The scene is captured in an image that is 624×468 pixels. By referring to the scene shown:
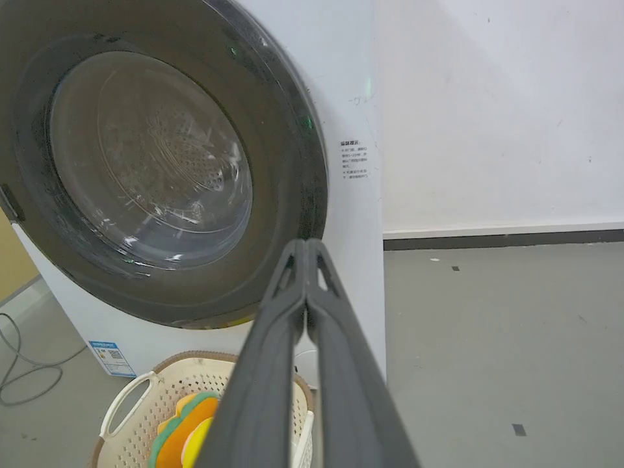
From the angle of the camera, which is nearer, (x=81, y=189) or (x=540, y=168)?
(x=81, y=189)

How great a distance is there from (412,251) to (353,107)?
74.6 centimetres

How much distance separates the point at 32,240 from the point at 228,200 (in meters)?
0.315

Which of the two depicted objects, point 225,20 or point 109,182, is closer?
point 225,20

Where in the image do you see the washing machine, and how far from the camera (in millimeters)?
[350, 78], 333 millimeters

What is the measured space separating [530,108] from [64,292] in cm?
109.6

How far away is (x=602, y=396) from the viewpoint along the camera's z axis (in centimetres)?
55.8

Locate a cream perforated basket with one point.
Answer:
[135, 405]

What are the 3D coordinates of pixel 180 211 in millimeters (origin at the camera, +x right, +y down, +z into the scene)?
(-212, -36, 503)

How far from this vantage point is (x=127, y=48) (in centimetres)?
34.0

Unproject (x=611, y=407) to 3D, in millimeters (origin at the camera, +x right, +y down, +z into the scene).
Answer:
(515, 299, 538)

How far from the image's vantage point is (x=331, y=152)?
0.375 m

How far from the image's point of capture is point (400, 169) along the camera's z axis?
89.0 cm

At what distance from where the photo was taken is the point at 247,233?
0.435 meters

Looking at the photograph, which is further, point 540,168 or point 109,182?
point 540,168

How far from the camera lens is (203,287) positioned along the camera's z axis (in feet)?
1.570

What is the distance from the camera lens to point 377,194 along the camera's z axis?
0.394 meters

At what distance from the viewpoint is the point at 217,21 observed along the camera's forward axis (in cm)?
29.8

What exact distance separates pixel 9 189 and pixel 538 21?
1.045 m
